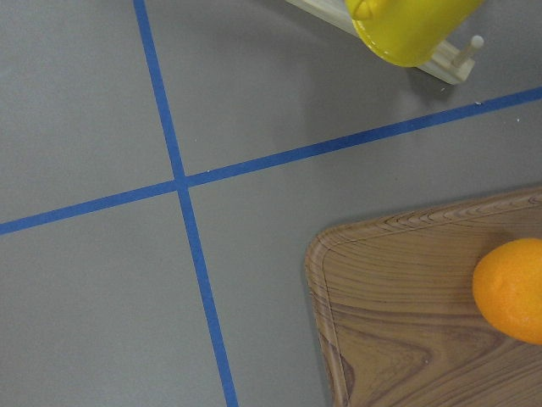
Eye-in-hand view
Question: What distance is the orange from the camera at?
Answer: Approx. 270 mm.

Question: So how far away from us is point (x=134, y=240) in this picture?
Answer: Approx. 357 mm.

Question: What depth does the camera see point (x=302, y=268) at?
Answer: Approx. 344 mm.

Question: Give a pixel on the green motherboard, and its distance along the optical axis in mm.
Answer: I'd need a view that shows the green motherboard, and this one doesn't.

